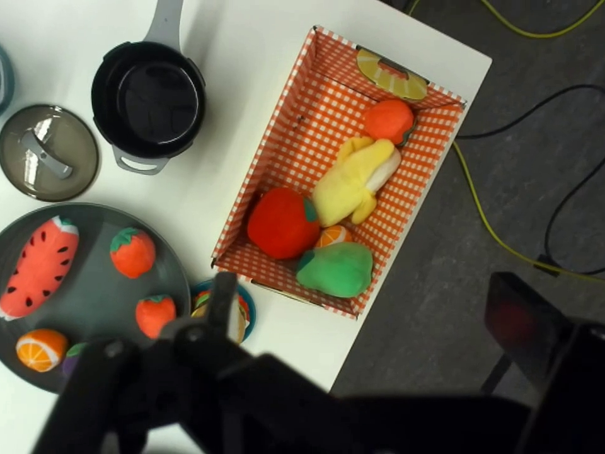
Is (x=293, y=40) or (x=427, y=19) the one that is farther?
(x=427, y=19)

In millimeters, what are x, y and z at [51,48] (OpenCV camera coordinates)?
(-279, -199, 499)

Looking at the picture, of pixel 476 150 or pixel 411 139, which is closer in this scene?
pixel 411 139

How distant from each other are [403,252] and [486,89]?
536mm

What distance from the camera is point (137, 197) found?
550mm

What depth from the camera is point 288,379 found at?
0.091 meters

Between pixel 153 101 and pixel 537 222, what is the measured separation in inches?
53.22

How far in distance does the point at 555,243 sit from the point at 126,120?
1444mm

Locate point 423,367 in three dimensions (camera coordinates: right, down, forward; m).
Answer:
(0.404, 0.473, 1.583)

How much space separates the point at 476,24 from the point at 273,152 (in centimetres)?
106.0

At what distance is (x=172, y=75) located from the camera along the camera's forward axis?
0.518 metres

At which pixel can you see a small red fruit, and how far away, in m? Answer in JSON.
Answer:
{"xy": [389, 120], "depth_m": 0.523}

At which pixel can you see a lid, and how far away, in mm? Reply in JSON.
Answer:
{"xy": [48, 151], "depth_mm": 514}

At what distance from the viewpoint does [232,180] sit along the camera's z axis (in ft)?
1.857

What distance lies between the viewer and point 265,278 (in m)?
0.507

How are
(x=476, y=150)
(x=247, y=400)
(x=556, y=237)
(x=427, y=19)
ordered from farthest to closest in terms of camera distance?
(x=556, y=237), (x=476, y=150), (x=427, y=19), (x=247, y=400)

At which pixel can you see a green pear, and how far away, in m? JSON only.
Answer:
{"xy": [340, 269], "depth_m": 0.489}

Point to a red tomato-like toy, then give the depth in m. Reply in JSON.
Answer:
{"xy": [279, 222], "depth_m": 0.504}

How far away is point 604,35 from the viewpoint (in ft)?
4.602

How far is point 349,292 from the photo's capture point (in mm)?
494

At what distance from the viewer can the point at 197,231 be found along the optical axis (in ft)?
1.876

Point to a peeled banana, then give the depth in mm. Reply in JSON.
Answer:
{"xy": [346, 186], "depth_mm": 527}

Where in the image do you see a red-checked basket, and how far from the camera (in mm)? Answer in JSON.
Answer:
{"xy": [301, 129], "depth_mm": 558}
